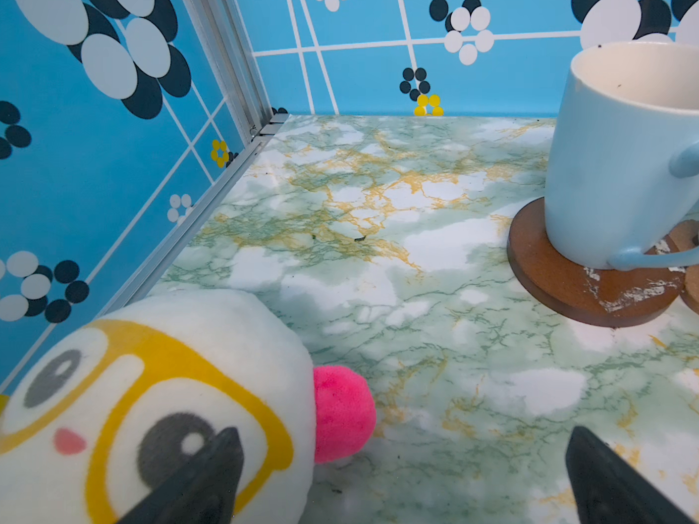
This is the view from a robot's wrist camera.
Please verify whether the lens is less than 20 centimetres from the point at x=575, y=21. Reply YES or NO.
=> NO
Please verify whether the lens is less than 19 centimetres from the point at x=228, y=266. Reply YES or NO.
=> NO
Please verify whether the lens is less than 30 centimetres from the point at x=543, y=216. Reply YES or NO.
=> YES
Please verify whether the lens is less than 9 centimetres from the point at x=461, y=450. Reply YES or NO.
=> NO
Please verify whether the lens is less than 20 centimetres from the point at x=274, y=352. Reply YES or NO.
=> YES
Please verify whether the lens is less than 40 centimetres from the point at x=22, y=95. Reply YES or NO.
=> YES
